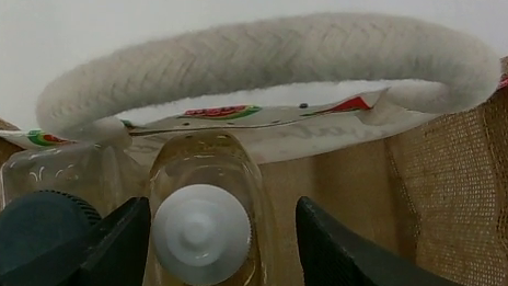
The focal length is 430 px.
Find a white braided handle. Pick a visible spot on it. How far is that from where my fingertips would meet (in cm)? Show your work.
Where the fingertips would meet: at (219, 208), depth ≈ 14.9 cm
White braided handle: at (322, 47), depth ≈ 5.6 cm
Forward = object depth − fingertip depth = 5.6 − 14.9 = -9.3 cm
Right of the fingertips ≈ 1.3 cm
Down from the fingertips ≈ -3.3 cm
Straight-line distance = √(forward² + right² + down²) = √((-9.3)² + 1.3² + (-3.3)²) = 10.0 cm
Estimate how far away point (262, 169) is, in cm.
30.6
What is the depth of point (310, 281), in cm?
12.6
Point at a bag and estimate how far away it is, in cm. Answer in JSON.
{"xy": [455, 193], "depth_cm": 20.7}
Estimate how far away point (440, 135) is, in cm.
21.9
